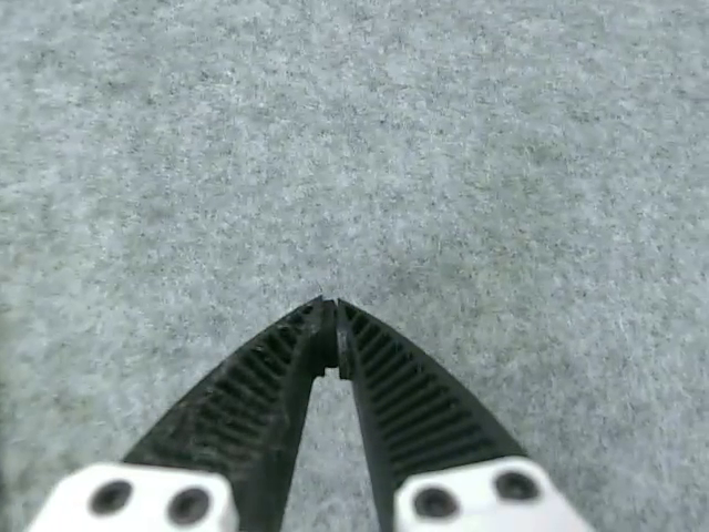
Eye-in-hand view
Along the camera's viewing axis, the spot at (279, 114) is 0.205 m out.
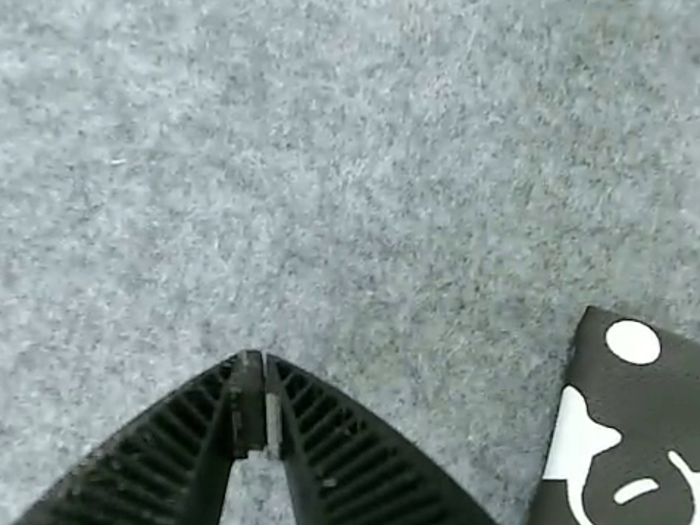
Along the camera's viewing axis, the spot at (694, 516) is 0.156 m out.
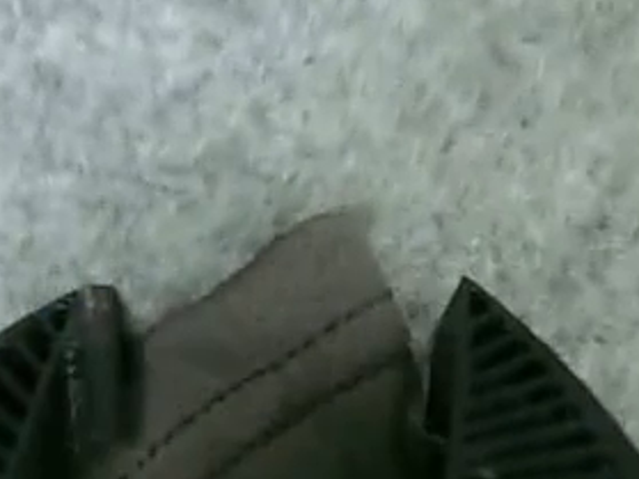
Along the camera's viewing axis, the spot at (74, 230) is 0.117 m out.
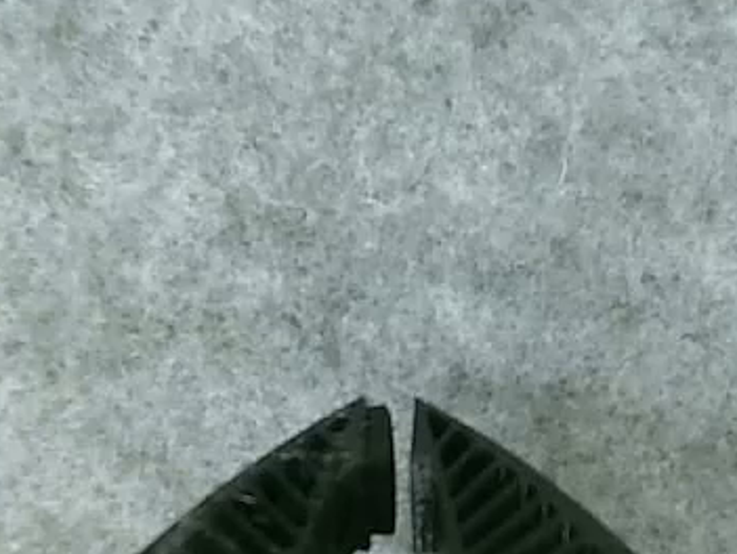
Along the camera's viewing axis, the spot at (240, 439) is 0.136 m out.
